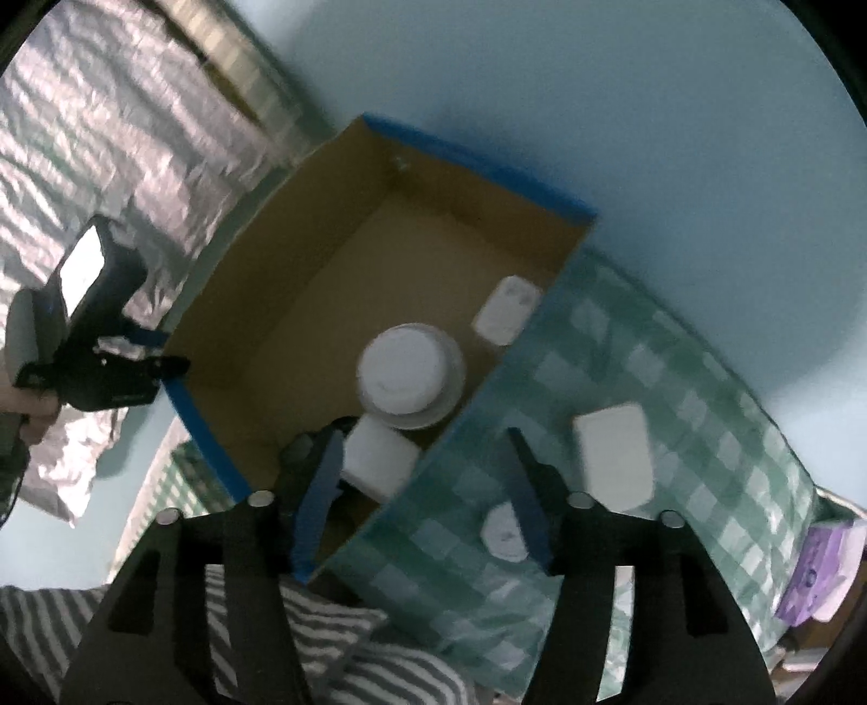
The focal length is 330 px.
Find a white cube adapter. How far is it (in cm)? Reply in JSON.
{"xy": [379, 461], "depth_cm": 22.0}
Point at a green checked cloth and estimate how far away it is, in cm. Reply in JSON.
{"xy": [704, 379], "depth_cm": 23.4}
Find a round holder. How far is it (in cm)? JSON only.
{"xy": [412, 373], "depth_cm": 21.9}
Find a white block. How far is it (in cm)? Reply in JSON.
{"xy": [615, 461], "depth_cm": 21.9}
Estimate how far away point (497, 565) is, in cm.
24.1
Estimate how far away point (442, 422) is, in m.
0.28
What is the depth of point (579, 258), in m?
0.29
